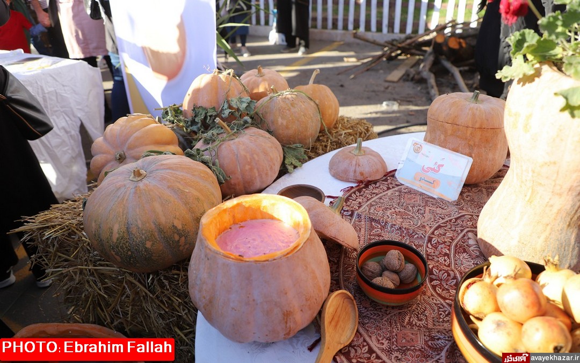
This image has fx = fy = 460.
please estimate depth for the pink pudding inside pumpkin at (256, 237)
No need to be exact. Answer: 876 millimeters
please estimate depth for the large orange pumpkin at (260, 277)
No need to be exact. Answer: 788 millimeters
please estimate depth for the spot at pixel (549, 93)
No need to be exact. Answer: 782 millimeters
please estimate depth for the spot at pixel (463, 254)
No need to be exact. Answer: 1055 millimeters
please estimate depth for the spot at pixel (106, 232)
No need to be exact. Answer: 1062 millimeters
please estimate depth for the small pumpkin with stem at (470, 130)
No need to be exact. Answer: 1199 millimeters
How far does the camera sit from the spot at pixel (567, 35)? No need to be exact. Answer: 763 millimeters
